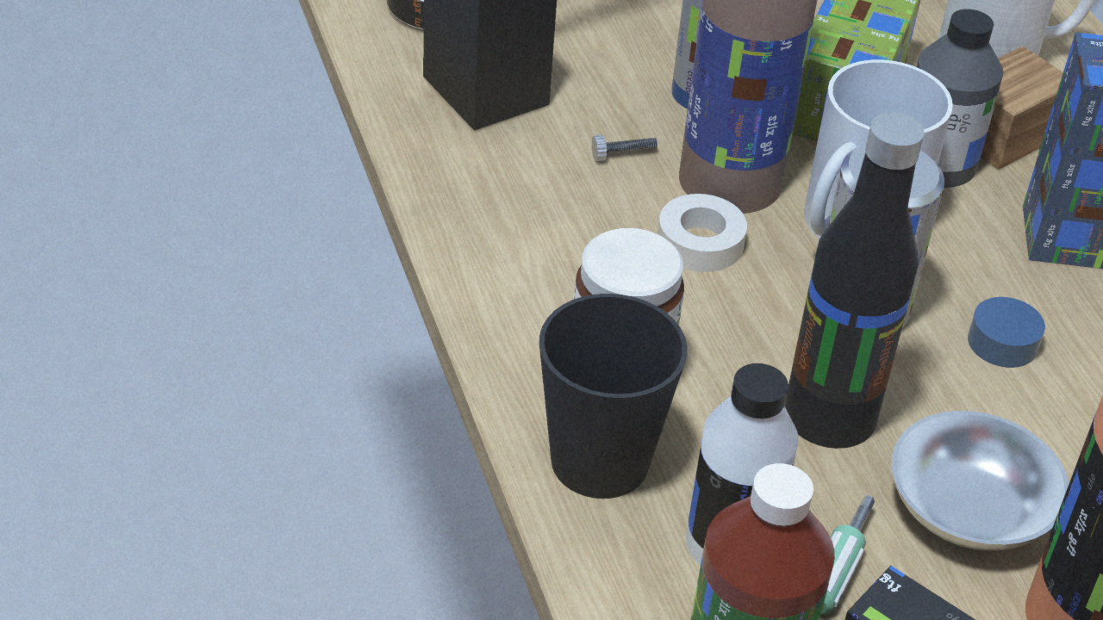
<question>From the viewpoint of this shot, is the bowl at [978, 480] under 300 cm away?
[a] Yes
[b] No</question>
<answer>[a] Yes</answer>
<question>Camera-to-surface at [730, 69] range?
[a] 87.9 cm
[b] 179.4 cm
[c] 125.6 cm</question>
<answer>[c] 125.6 cm</answer>
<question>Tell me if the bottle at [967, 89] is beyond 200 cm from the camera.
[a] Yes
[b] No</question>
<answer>[b] No</answer>
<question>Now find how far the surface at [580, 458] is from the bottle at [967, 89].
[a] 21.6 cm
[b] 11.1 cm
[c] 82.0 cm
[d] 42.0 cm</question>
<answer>[d] 42.0 cm</answer>
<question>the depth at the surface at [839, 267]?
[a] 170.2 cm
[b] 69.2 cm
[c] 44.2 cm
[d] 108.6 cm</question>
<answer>[d] 108.6 cm</answer>
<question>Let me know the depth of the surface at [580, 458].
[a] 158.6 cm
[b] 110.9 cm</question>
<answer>[b] 110.9 cm</answer>
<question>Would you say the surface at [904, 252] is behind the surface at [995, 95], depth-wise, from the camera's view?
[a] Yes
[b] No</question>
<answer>[b] No</answer>
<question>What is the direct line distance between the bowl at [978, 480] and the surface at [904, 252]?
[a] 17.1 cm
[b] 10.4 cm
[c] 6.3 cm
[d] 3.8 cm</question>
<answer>[a] 17.1 cm</answer>
